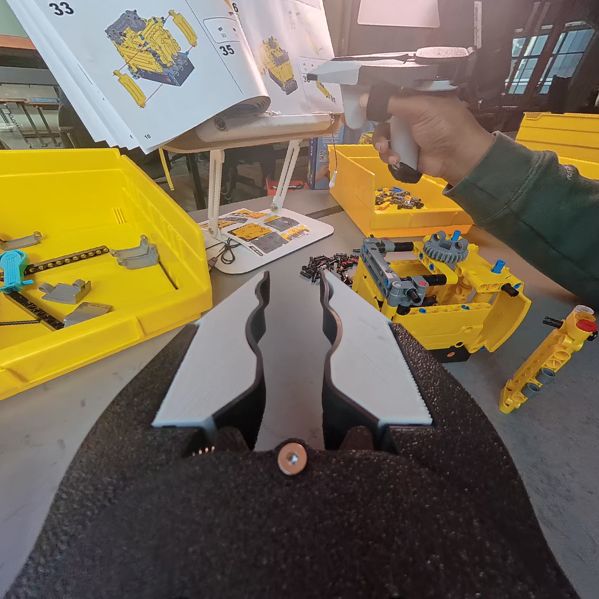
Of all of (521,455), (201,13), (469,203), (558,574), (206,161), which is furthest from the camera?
(206,161)

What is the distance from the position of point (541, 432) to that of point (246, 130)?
371 mm

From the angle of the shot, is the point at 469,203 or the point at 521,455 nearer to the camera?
the point at 521,455

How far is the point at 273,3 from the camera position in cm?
29.5

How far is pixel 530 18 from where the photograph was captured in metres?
3.581

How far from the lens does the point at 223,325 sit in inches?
3.69

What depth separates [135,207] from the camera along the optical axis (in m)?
0.356

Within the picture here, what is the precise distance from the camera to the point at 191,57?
0.205 m

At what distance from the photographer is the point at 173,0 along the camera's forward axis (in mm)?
199

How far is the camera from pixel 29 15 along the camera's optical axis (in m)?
0.168

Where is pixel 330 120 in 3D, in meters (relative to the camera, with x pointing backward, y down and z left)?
(-0.352, -0.251, -0.043)

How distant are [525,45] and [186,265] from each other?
20.273ft

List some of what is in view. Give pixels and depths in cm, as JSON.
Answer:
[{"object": "desk", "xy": [65, 421], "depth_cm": 18.2}, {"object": "green sleeve", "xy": [534, 207], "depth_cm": 26.9}]

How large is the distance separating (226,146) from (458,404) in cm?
31.4

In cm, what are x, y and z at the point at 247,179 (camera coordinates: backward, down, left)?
(-272.6, -129.8, 56.0)

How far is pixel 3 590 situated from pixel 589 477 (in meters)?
0.330

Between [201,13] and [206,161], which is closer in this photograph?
[201,13]

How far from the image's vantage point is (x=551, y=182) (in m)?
0.259
